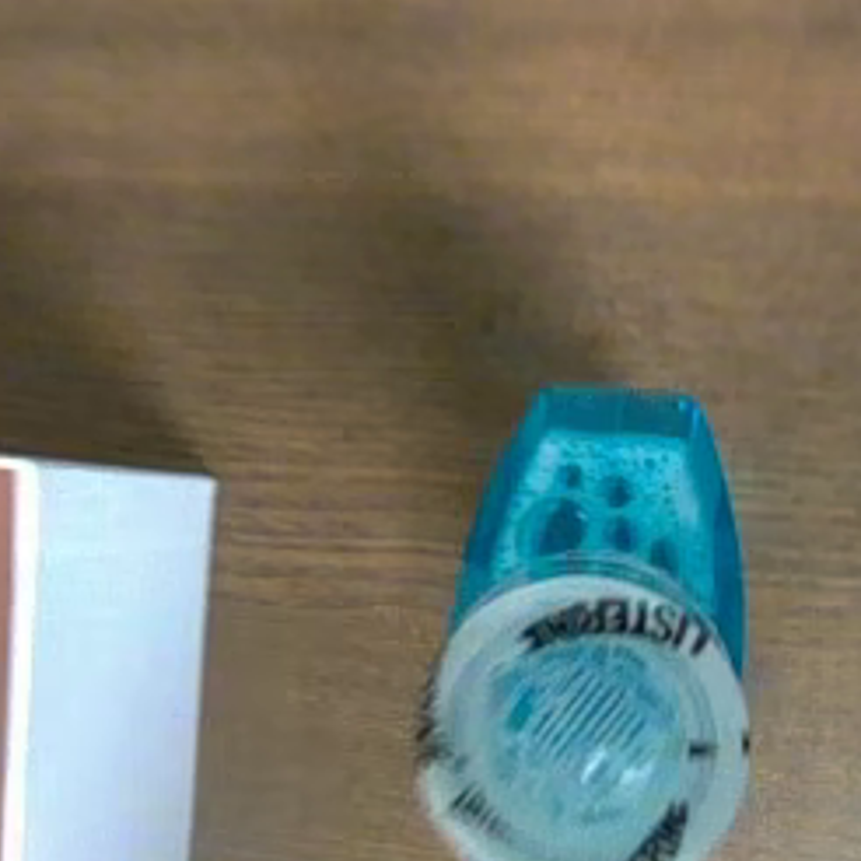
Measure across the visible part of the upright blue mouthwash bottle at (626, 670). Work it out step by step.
Physical size ≈ 2.8 cm
Opposite edges: (439, 652), (742, 682)
Size in pixels = √((742 − 439)² + (682 − 652)²) = 304 px
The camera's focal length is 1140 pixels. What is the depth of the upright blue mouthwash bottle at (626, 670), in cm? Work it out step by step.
Distance from the camera = focal length × physical size / size in pixels = 1140 × 2.8 / 304 = 10.5 cm
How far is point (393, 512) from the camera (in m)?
0.283
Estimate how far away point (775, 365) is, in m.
0.268
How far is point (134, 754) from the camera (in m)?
0.252
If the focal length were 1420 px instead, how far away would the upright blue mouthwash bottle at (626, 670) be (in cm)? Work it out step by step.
Distance from the camera = focal length × physical size / size in pixels = 1420 × 2.8 / 304 = 13.1 cm
